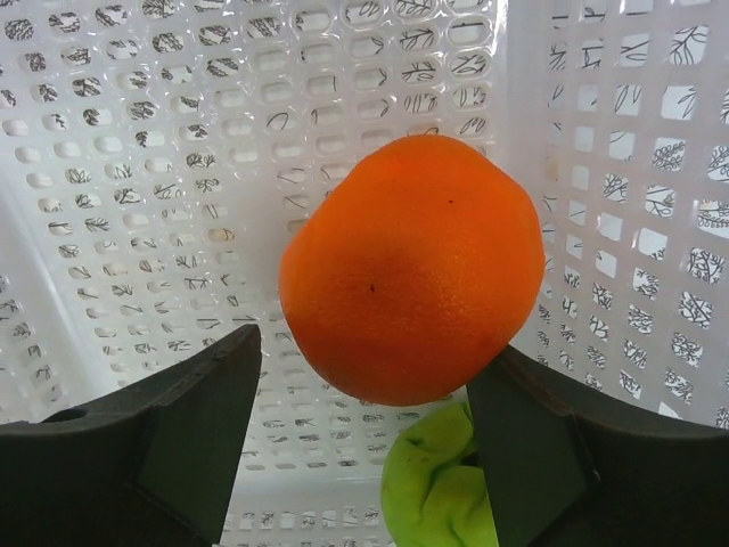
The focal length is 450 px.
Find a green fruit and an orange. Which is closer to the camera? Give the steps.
Green fruit: at (436, 506), depth ≈ 14.8 cm
Orange: at (411, 276), depth ≈ 9.7 cm
Compare the depths: 9.7 < 14.8
Closer to the camera: orange
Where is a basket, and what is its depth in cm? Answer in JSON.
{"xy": [180, 131], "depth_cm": 15.5}
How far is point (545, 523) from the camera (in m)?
0.083
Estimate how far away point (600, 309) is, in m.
0.128
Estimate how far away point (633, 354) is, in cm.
11.8
